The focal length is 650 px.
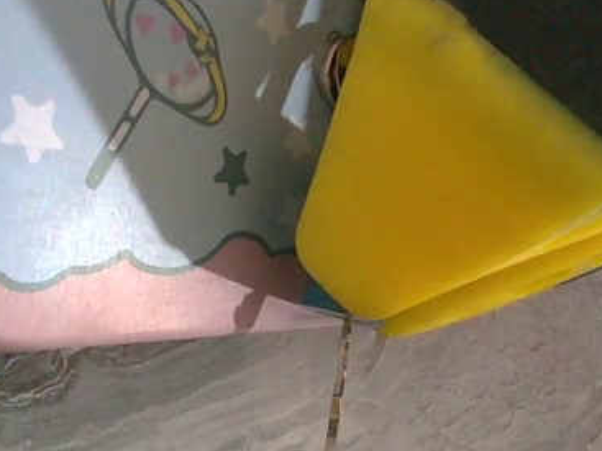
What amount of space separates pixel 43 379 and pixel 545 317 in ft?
0.755

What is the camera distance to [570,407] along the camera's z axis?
11.24 inches

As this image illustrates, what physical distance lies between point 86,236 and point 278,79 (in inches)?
1.41

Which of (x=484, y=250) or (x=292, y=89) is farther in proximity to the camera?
(x=292, y=89)

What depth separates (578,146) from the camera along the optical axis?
6.3 cm

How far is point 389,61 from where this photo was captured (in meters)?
0.074

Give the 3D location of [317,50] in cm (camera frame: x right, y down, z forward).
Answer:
(0.3, -2.7, 10.1)

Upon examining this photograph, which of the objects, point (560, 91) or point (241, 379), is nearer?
point (560, 91)

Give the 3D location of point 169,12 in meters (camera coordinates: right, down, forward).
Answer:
(-0.017, -0.027, 0.084)

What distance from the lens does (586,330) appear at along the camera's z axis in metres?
0.319

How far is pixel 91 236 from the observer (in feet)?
0.288

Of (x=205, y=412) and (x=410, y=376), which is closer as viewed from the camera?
(x=205, y=412)

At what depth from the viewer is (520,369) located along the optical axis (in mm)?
285

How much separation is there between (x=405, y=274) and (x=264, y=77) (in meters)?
0.037

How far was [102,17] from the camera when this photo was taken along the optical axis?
8.0 cm

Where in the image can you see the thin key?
(335, 402)

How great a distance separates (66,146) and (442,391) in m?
0.211

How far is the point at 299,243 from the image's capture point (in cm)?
9.4
